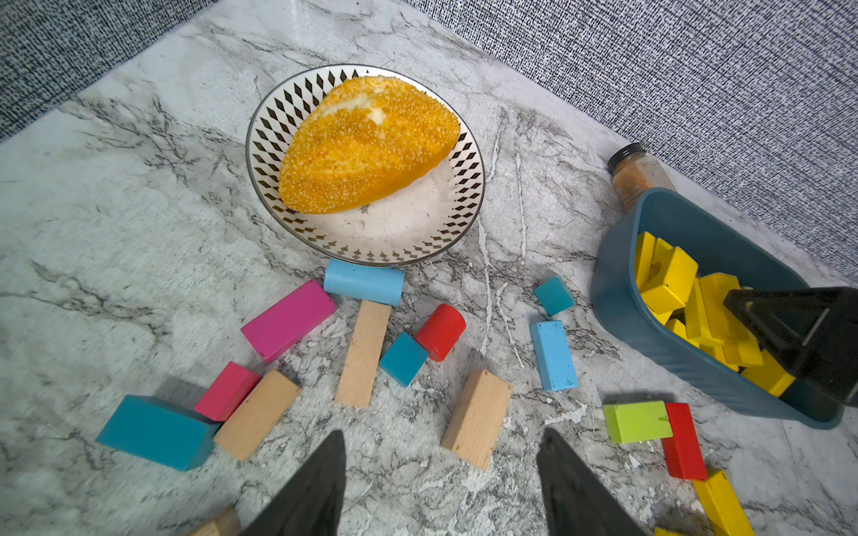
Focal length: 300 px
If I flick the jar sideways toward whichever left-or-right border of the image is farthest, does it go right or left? left
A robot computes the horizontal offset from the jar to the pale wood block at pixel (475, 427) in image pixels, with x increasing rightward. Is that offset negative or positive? negative
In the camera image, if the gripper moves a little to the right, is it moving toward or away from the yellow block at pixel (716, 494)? toward
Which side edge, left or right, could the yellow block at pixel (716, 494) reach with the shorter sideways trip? right
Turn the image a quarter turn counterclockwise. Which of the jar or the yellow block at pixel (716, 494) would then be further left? the jar
